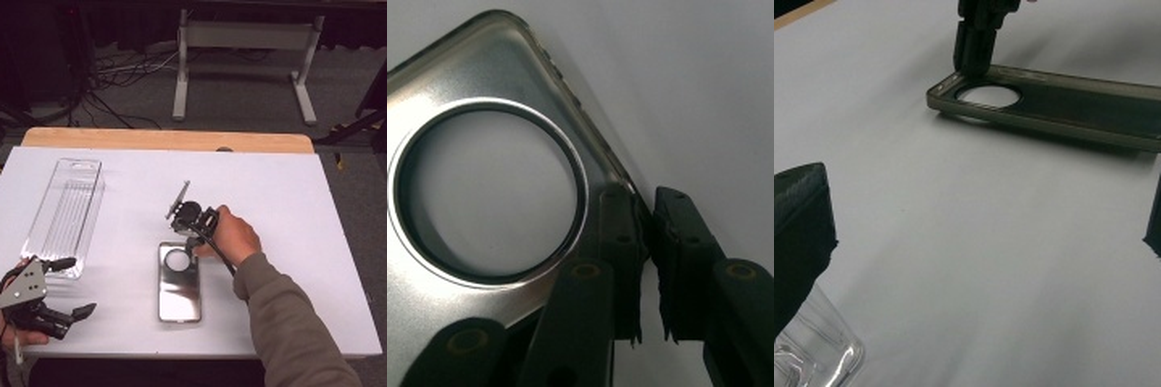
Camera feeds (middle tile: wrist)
(1) Range to the point at (405, 192), in cm? A rough figure will do.
Solution: Around 9 cm.
(2) The point at (584, 284) to the point at (405, 192), how far, in cm? A rough figure will do.
Solution: Around 6 cm.
(3) How far is the point at (663, 145) from where the picture was taken, in cm? A rough figure will do.
Solution: Around 11 cm.
(4) Compare the depth of the point at (486, 276) and the point at (584, 284). Which is farther?
Solution: The point at (486, 276).
(5) What distance separates the point at (577, 99) from the camera, in cm? A rough figure will do.
Solution: Around 10 cm.
(6) What's the camera's distance to the point at (502, 126), in cm? A rough figure will do.
Solution: Around 9 cm.
(7) Depth to the point at (518, 278), please. I need it in cm. A rough figure will do.
Solution: Around 9 cm.
(8) Length of the straight line joining the point at (518, 278) and the point at (577, 99), in cm? A rough figure will do.
Solution: Around 5 cm.
